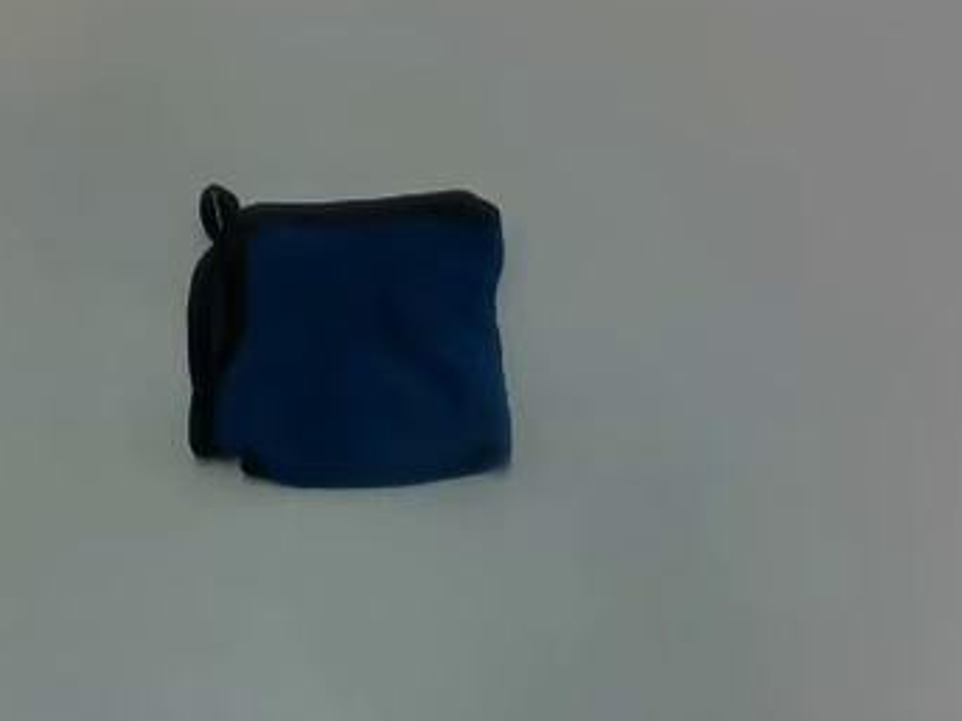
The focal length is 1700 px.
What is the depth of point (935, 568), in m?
0.55
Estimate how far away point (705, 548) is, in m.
0.56
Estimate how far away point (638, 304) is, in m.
0.61
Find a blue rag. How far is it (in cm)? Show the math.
Pixel: (343, 315)
Edge pixels: (189, 336), (497, 336)
Size in the image = 497 - 189 = 308 px
Real size: about 10.8 cm
Distance = focal length * real size / size in the image = 1700 * 10.8 / 308 = 59.6 cm
